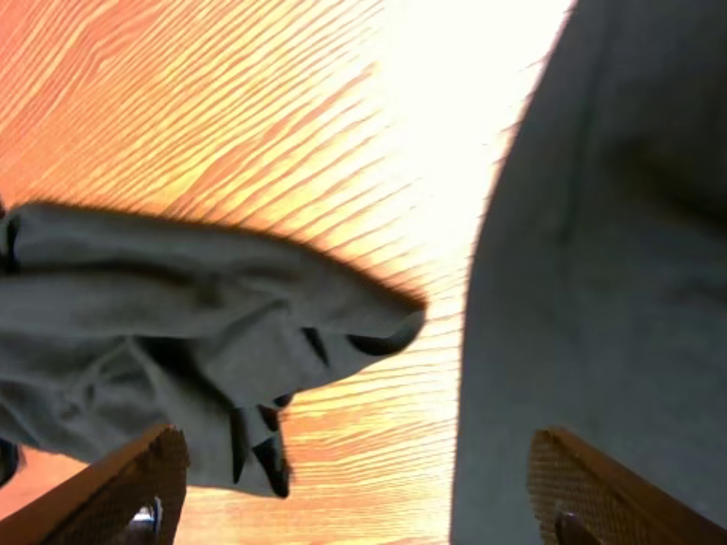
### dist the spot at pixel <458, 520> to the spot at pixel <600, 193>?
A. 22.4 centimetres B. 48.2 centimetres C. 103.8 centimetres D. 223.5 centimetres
A

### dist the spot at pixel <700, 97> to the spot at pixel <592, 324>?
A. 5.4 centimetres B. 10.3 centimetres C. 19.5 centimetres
B

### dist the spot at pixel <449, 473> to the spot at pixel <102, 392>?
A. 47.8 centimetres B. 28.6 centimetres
B

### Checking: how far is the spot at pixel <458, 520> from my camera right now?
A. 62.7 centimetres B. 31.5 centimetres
B

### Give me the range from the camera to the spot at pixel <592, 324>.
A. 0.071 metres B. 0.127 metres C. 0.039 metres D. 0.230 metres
D

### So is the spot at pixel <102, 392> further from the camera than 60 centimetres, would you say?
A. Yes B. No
B

